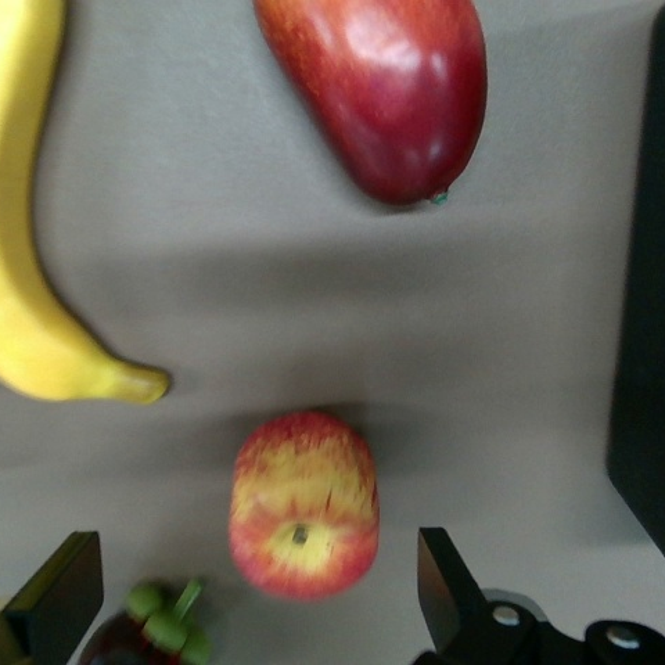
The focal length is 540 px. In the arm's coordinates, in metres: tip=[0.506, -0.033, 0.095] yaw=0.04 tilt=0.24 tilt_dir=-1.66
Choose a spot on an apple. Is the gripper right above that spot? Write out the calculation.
Apple: at (302, 525)
Going straight down, the gripper lands at: (277, 425)
Gap right in the picture ≈ 0.011 m
Gap up in the picture ≈ -0.026 m
Picture right, in the arm's axes = (cos(yaw), sin(yaw)) = (cos(0.04), sin(0.04)) = (0.999, 0.040)
Picture up, in the arm's axes = (-sin(yaw), cos(yaw)) = (-0.040, 0.999)
Move = gap right * picture right + gap up * picture up = 0.011 * (0.999, 0.040) + (-0.026) * (-0.040, 0.999) = (0.012, -0.026) m
Target = tip + move = (0.506, -0.033) + (0.012, -0.026) = (0.518, -0.059) m
Distance to move = sqrt(0.012^2 + (-0.026)^2) = 0.029 m
Lined up (within 0.02 m)? 0.029 >= 0.02, so no
